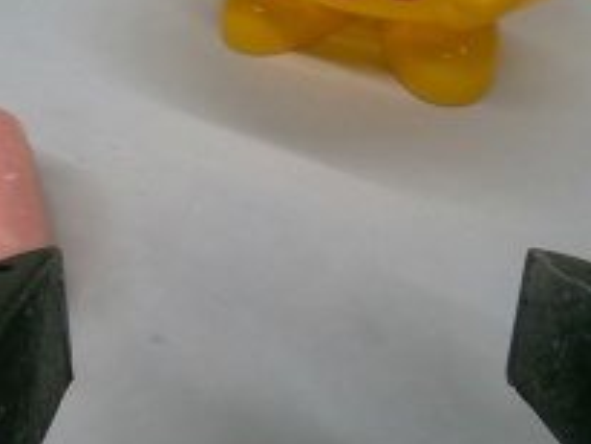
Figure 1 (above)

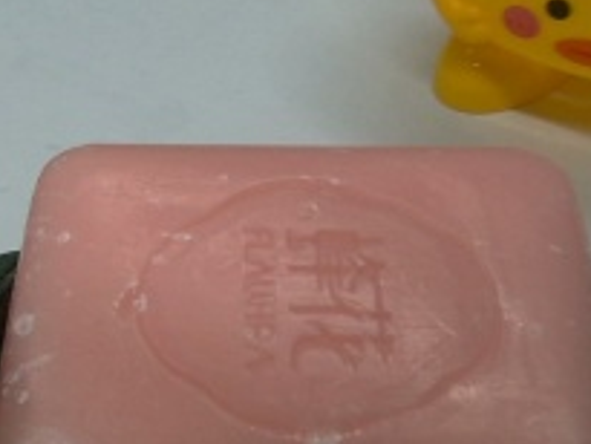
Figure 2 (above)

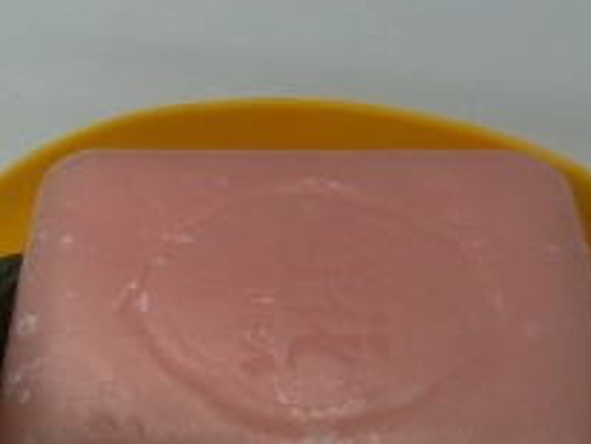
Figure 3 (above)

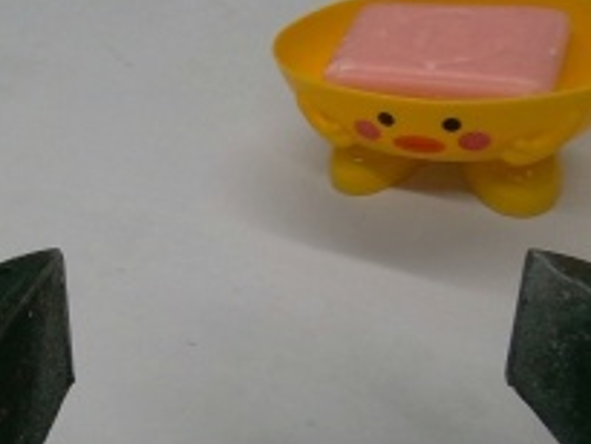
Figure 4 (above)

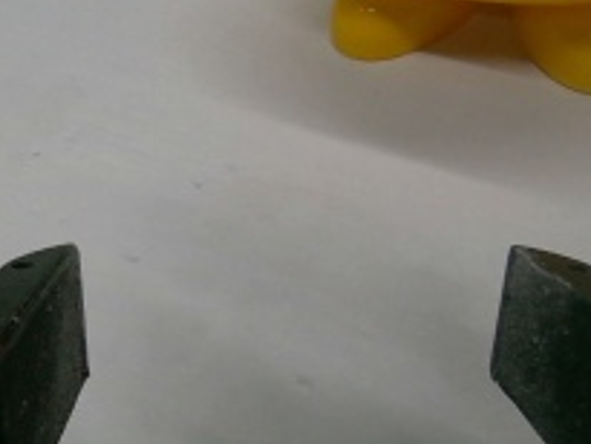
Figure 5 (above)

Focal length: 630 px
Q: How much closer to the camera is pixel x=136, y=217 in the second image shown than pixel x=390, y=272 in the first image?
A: 77 mm.
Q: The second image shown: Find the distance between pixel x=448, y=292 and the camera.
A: 76 mm.
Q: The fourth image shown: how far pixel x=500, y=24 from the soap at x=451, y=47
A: 21 mm.
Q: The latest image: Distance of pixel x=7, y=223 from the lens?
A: 166 mm.
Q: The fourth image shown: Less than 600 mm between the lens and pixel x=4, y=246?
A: Yes.
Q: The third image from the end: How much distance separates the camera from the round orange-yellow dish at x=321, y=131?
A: 99 mm.
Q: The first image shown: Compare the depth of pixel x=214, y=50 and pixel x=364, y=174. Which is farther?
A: Pixel x=214, y=50.
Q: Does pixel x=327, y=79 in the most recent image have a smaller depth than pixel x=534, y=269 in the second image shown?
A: No.
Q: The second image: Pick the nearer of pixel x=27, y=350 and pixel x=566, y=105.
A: Pixel x=27, y=350.
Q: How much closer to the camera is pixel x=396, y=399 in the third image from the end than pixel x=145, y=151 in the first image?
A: 109 mm.
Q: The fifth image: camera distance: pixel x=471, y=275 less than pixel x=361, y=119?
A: Yes.
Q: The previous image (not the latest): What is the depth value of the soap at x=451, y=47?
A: 222 mm.
